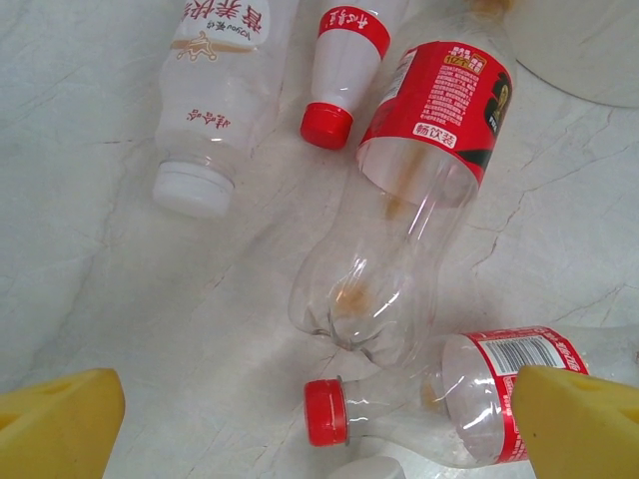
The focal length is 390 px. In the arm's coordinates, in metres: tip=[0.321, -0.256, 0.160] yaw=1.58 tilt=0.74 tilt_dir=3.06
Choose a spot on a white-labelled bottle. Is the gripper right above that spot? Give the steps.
White-labelled bottle: pixel (223, 70)
Going straight down, the gripper lands at: (296, 370)
Error right in the image: about -0.040 m
Error up in the image: about 0.145 m
Image right, in the arm's axes = (cos(yaw), sin(yaw)) = (cos(1.58), sin(1.58)) = (-0.009, 1.000)
Image up, in the arm's axes = (-sin(yaw), cos(yaw)) = (-1.000, -0.009)
Move = error right * image right + error up * image up = -0.040 * (-0.009, 1.000) + 0.145 * (-1.000, -0.009) = (-0.145, -0.041) m
New position = tip + move = (0.321, -0.256) + (-0.145, -0.041) = (0.176, -0.297) m
Distance to move = sqrt((-0.145)^2 + (-0.041)^2) = 0.151 m
Lined up (within 0.02 m)? 0.151 >= 0.02, so no
